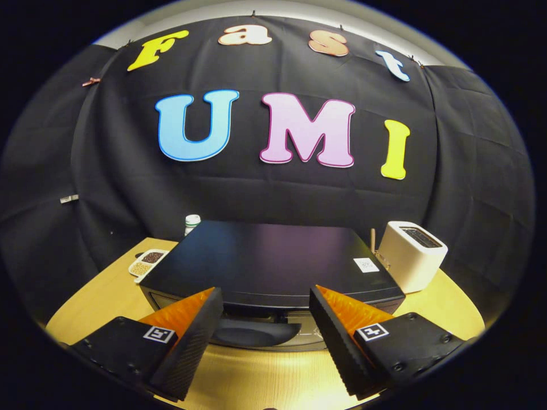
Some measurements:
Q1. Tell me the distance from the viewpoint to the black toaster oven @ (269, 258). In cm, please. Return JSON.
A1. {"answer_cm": 24.1}

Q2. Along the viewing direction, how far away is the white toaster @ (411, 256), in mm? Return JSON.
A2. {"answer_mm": 354}

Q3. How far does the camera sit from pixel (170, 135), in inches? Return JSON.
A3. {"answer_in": 23.4}

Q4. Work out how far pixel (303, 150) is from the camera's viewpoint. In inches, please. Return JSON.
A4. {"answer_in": 25.9}

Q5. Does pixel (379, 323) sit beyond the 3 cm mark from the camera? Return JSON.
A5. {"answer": true}

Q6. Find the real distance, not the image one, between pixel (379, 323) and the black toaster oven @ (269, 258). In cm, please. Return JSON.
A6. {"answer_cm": 18.8}

